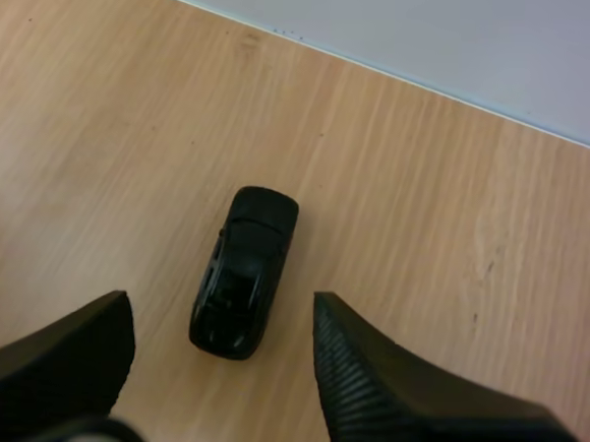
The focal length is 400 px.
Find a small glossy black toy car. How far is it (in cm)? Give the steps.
Pixel: (245, 270)
Edges: (216, 355), (271, 190)
Size in pixels = √((271 − 216)² + (355 − 190)²) = 174 px
Actual size ≈ 6.6 cm
Distance = focal length × actual size ÷ size in pixels = 400 × 6.6 ÷ 174 = 15.2 cm
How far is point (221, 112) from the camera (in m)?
0.188
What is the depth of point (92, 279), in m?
0.163
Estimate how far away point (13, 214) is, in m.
0.172
